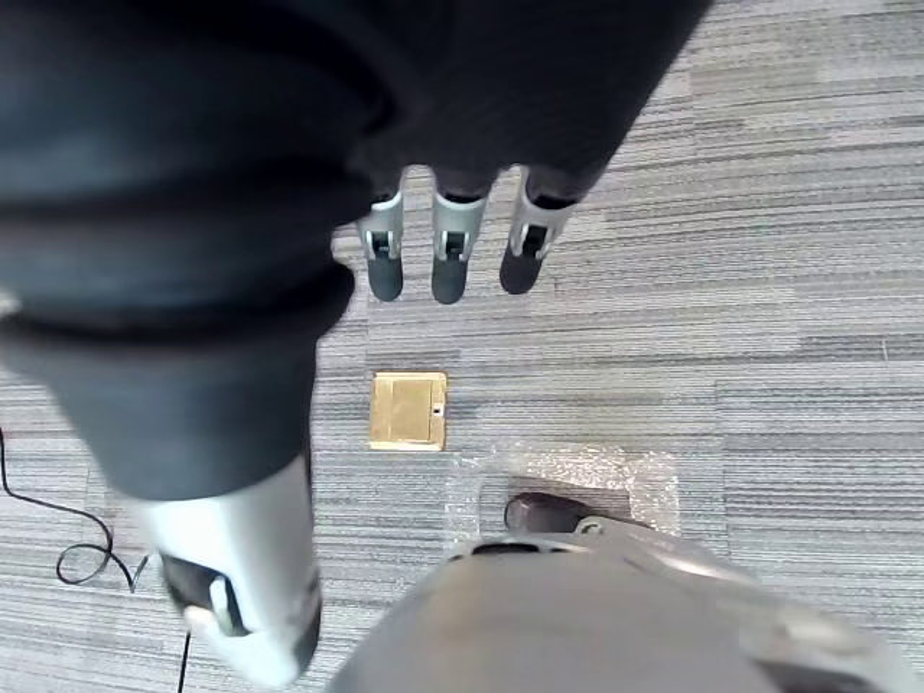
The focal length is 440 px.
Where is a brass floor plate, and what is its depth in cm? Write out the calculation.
Pixel: (407, 410)
Opposite edges: (407, 371), (407, 449)
Apparent size = 449 − 371 = 78 px
Real size ≈ 11.1 cm
Distance = focal length × real size / apparent size = 440 × 11.1 / 78 = 62.6 cm
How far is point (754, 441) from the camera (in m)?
0.555
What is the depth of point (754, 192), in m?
0.591
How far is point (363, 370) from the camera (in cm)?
65.4
